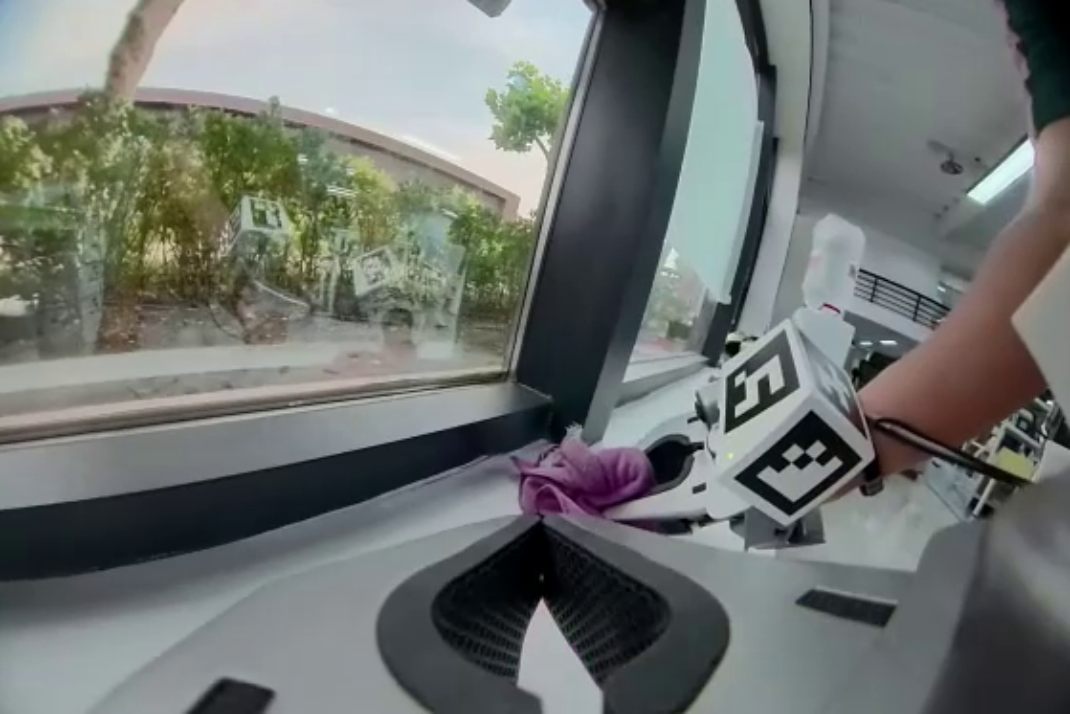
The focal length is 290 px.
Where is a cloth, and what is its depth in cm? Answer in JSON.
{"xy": [580, 477], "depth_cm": 21.5}
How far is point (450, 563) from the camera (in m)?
0.069
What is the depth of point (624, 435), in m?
0.417
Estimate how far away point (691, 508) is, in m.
0.166
